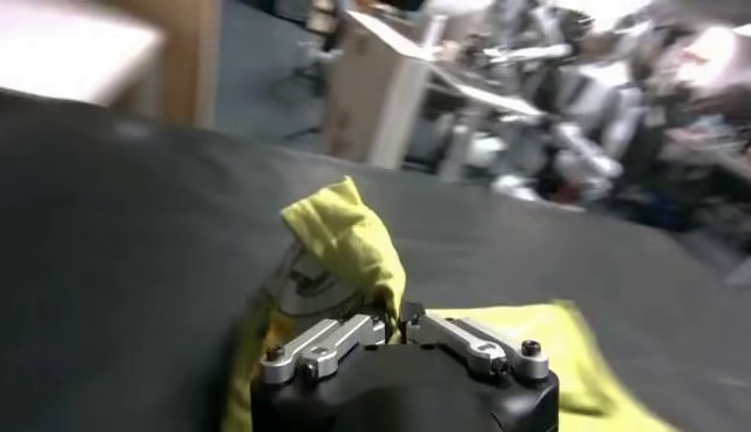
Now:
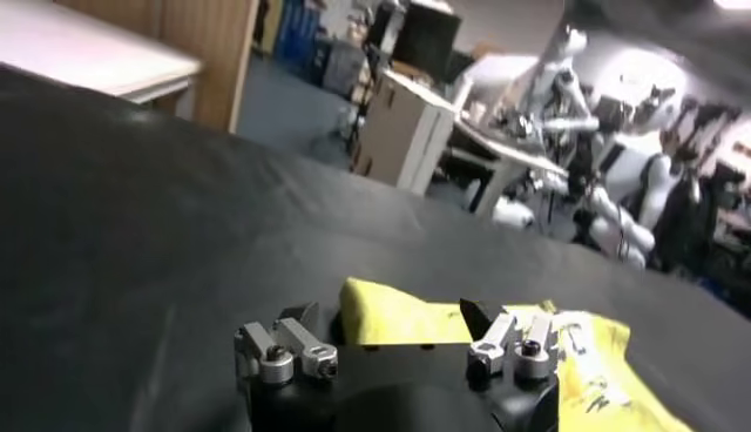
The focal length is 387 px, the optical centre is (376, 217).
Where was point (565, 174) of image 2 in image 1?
[534, 113]
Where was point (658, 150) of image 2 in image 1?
[622, 82]
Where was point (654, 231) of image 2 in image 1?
[616, 161]
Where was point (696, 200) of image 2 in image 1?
[653, 122]
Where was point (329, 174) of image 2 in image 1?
[322, 164]
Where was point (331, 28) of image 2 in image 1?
out of view
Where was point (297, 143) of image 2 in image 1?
[259, 87]
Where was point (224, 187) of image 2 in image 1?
[232, 202]
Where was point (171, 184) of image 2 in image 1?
[183, 210]
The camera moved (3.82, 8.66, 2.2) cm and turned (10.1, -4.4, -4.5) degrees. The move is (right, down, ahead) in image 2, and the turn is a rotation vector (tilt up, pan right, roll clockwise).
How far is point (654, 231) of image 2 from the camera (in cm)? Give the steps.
Match in image 1: (616, 161)
Lens distortion: small
Without the rotation = (616, 161) rotated by (-10.1, 4.4, 4.5) degrees = (659, 249)
Parallax in y = 249 − 231 = 18 px
Pixels from centre = 249 − 217 = 32 px
Depth = (focal length × move down − pixels from centre × move ahead) / parallax = (387 × 8.66 − 32 × 2.2) / 18 = (3351.42 − 70.4) / 18 = 3281.02 / 18 = 182.3 cm
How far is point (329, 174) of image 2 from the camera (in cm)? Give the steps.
Match in image 1: (322, 164)
Lens distortion: small
Without the rotation = (322, 164) rotated by (-10.1, 4.4, 4.5) degrees = (354, 230)
Parallax in y = 230 − 174 = 56 px
Pixels from centre = 230 − 217 = 13 px
Depth = (focal length × move down − pixels from centre × move ahead) / parallax = (387 × 8.66 − 13 × 2.2) / 56 = (3351.42 − 28.6) / 56 = 3322.82 / 56 = 59.3 cm
